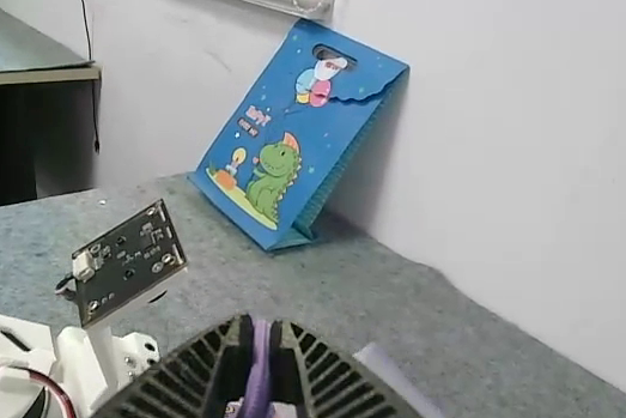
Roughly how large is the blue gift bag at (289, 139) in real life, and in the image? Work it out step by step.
Actual size ~ 28.9 cm
Edges: (240, 227), (348, 38)
Size in pixels = sqrt((348 - 240)**2 + (227 - 38)**2) = 218 px
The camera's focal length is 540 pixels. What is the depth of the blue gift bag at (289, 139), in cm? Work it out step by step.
Depth = focal length * actual size / size in pixels = 540 * 28.9 / 218 = 71.6 cm
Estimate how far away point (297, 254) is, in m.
0.642
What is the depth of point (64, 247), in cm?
59.5
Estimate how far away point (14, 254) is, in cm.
57.2
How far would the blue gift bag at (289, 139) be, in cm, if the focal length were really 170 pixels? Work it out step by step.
Depth = focal length * actual size / size in pixels = 170 * 28.9 / 218 = 22.5 cm
